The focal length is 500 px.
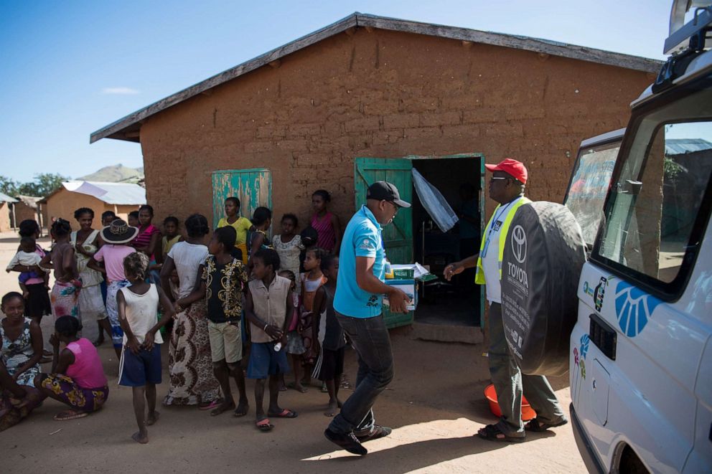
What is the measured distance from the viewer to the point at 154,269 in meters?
6.62

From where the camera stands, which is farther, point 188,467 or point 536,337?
point 188,467

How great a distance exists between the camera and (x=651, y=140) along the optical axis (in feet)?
6.88

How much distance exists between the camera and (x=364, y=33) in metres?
6.16

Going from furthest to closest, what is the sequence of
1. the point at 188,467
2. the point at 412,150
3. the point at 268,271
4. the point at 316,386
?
the point at 412,150
the point at 316,386
the point at 268,271
the point at 188,467

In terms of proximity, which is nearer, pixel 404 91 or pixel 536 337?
pixel 536 337

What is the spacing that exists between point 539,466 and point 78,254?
5.47 meters

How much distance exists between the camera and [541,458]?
131 inches

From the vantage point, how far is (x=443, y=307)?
289 inches

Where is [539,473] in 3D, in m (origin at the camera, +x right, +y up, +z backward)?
(1.14, -1.47, -3.11)

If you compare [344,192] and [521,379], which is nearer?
[521,379]

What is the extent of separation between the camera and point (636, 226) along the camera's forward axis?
6.93 ft

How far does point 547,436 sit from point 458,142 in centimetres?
333

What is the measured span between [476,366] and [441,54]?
3581mm

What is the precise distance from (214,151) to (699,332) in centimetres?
665

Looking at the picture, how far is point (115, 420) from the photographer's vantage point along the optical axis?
14.0ft

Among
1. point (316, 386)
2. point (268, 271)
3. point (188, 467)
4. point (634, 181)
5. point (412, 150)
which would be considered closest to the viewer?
point (634, 181)

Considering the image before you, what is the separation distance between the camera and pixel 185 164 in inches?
290

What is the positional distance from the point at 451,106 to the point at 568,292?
3940mm

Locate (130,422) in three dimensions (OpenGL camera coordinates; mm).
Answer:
(-1898, -1563, -4223)

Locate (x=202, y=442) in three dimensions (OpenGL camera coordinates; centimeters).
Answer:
(-115, -154, -375)

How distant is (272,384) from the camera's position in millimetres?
4168

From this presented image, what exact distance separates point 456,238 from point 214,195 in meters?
4.18
